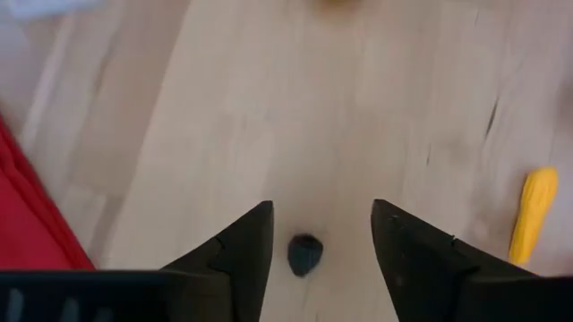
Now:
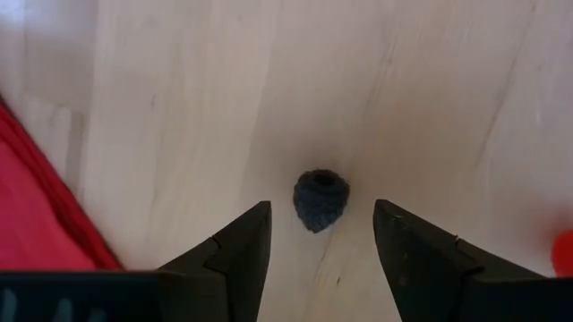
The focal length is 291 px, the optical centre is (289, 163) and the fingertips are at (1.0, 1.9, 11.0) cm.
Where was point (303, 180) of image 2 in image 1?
[295, 240]
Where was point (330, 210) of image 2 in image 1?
[313, 260]
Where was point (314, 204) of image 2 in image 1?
[300, 254]
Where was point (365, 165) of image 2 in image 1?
[332, 232]
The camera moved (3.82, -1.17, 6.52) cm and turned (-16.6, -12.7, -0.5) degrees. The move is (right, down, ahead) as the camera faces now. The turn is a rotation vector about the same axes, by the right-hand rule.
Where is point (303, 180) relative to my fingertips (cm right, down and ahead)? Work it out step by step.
In image 1: (295, 240)
Lens distortion: small
Without the rotation = (295, 240) rotated by (16.6, 12.7, 0.5) degrees = (360, 155)
Disparity in x = 360 − 303 = 57 px
Pixels from centre = 360 − 289 = 71 px
Depth = (focal length × move right − pixels from centre × move ahead) ÷ disparity = (291 × 3.82 − 71 × 6.52) ÷ 57 = (1111.62 − 462.92) ÷ 57 = 648.7 ÷ 57 = 11.4 cm
Right of the camera = (x − centre x) × depth ÷ focal length = (303 − 289) × 11.4 ÷ 291 = 0.5 cm
Down from the camera = (y − centre y) × depth ÷ focal length = (180 − 163) × 11.4 ÷ 291 = 0.7 cm
From the fingertips = (right, down, depth) − fingertips = (0.5, 0.7, 11.4) − (1.0, 1.9, 11.0) = (-0.5, -1.2, 0.4) cm
Between the fingers? maybe
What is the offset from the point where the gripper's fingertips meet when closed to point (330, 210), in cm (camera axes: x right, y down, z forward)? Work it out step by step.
In image 1: (313, 260)
Lens distortion: small
Without the rotation = (313, 260) rotated by (16.6, 12.7, 0.5) degrees = (377, 175)
Disparity in x = 377 − 330 = 47 px
Pixels from centre = 377 − 289 = 88 px
Depth = (focal length × move right − pixels from centre × move ahead) ÷ disparity = (291 × 3.82 − 88 × 6.52) ÷ 47 = (1111.62 − 573.76) ÷ 47 = 537.86 ÷ 47 = 11.4 cm
Right of the camera = (x − centre x) × depth ÷ focal length = (330 − 289) × 11.4 ÷ 291 = 1.6 cm
Down from the camera = (y − centre y) × depth ÷ focal length = (210 − 163) × 11.4 ÷ 291 = 1.8 cm
From the fingertips = (right, down, depth) − fingertips = (1.6, 1.8, 11.4) − (1.0, 1.9, 11.0) = (0.6, -0.1, 0.4) cm
Between the fingers? yes
